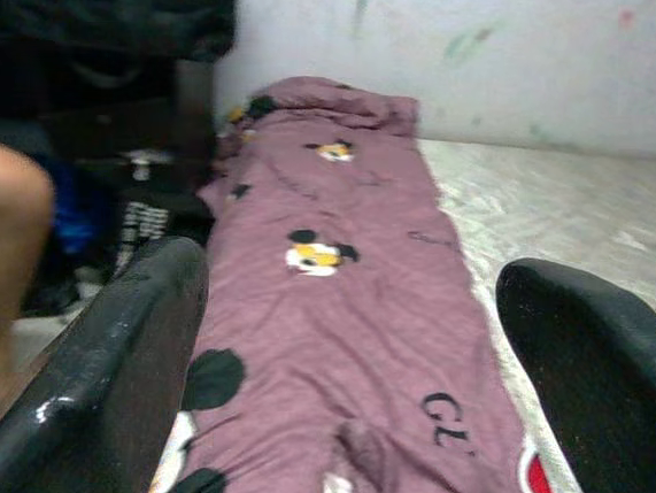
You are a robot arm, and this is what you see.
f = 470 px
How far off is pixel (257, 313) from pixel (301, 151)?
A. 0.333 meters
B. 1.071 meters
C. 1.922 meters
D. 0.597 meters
D. 0.597 meters
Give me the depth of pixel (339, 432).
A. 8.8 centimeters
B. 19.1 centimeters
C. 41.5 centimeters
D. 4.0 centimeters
C. 41.5 centimeters
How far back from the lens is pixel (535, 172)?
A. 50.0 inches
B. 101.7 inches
A. 50.0 inches
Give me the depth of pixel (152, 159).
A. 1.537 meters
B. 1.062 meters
B. 1.062 meters
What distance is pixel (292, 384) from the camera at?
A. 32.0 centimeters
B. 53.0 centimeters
B. 53.0 centimeters
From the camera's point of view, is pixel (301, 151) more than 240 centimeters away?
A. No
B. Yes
A. No
